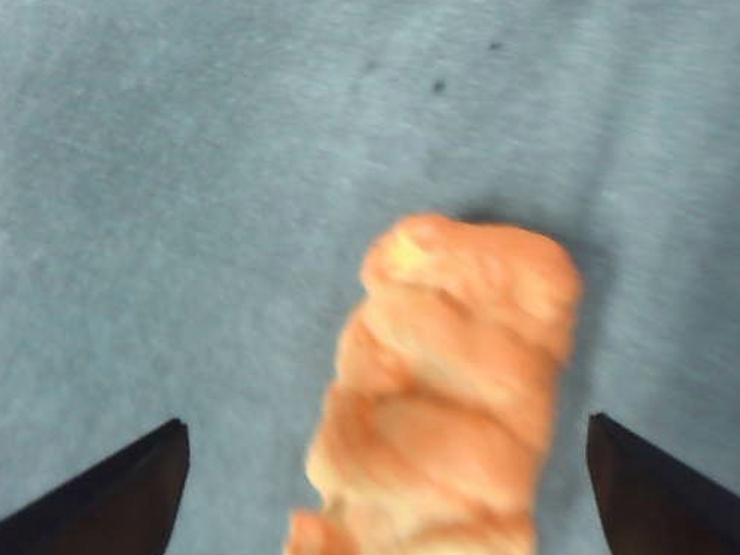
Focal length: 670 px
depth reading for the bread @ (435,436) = 15.1 centimetres
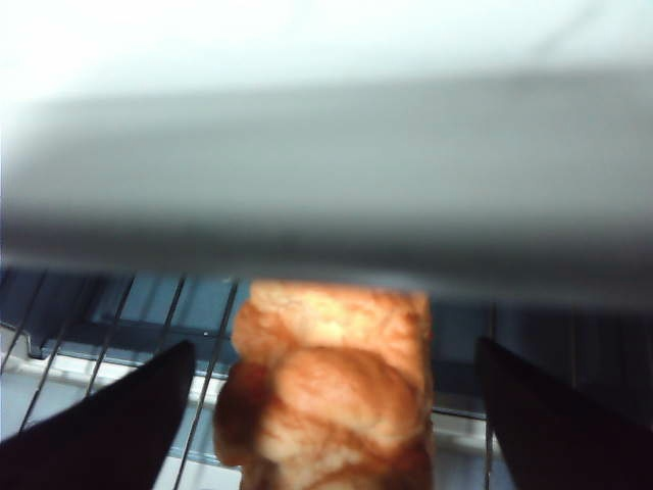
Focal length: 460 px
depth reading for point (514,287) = 11.0 centimetres
